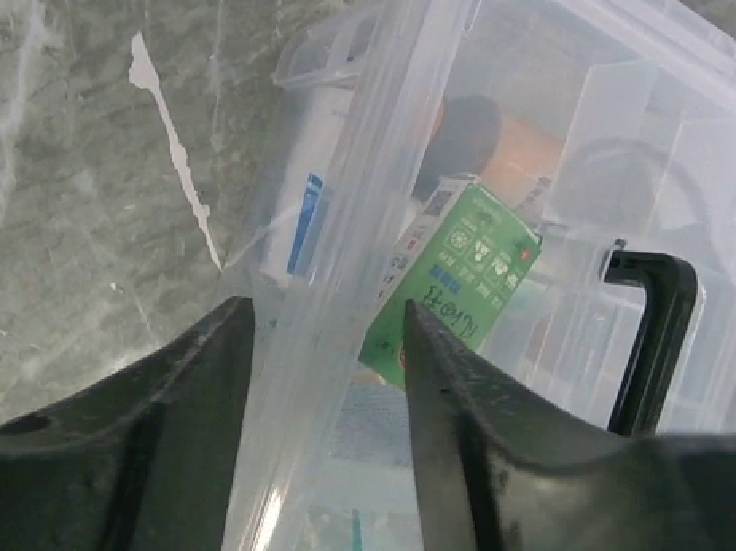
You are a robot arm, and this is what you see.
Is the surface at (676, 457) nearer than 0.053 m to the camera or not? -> Yes
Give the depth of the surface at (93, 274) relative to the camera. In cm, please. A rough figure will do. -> 24 cm, roughly.
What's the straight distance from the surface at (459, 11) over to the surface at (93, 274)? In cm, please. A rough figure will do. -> Approximately 17 cm.
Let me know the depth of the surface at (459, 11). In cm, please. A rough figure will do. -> About 15 cm.
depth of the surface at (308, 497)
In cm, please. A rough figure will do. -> The depth is 16 cm.
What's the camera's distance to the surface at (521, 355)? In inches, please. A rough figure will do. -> Close to 7 in.
